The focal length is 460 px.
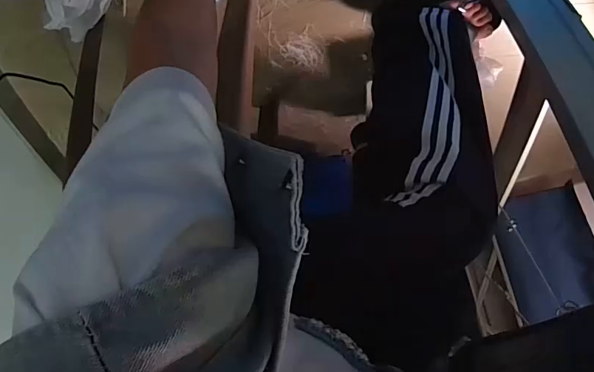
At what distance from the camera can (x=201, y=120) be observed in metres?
0.274

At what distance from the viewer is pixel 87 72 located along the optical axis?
70.7 centimetres

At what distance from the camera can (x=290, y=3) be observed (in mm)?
780

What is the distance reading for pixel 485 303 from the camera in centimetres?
109.4

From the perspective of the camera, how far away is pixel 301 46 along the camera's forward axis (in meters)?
0.874

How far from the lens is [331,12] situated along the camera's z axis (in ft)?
2.653

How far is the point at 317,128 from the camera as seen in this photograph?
1.070 m

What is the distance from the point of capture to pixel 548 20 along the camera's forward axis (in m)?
0.562

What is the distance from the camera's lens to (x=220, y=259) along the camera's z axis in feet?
0.658
